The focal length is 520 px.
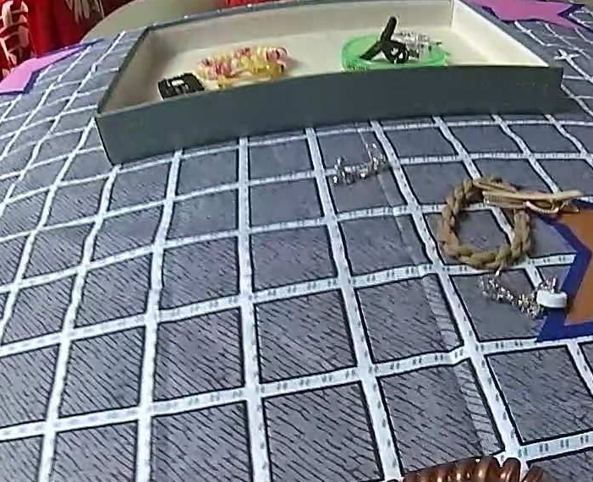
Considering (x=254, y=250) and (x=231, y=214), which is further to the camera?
(x=231, y=214)

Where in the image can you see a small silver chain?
(523, 301)

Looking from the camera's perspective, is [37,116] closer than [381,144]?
No

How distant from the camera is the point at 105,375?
0.185m

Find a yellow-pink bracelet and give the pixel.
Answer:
[245, 62]

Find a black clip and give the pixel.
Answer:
[182,86]

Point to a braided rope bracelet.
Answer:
(486,221)

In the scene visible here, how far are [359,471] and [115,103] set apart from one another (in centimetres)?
28.5

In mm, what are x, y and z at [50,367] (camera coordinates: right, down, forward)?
(-102, 45, 192)

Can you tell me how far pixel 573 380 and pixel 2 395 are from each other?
22.2 centimetres

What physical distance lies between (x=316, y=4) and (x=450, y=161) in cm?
26.9

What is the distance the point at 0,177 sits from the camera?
33.7cm

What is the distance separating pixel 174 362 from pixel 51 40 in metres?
0.977

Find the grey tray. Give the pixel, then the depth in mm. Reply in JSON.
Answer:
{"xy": [334, 103], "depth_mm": 304}

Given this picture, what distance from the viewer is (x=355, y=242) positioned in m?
0.224

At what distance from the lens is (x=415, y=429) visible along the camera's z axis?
153 mm

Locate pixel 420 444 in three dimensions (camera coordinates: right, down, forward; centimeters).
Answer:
(3.8, 6.2, 14.8)

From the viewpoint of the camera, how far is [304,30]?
471 millimetres

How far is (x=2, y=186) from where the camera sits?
1.071 ft

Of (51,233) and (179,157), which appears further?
(179,157)

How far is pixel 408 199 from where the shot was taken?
0.246m

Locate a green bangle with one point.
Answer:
(356, 53)

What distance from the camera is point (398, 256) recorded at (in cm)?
21.5
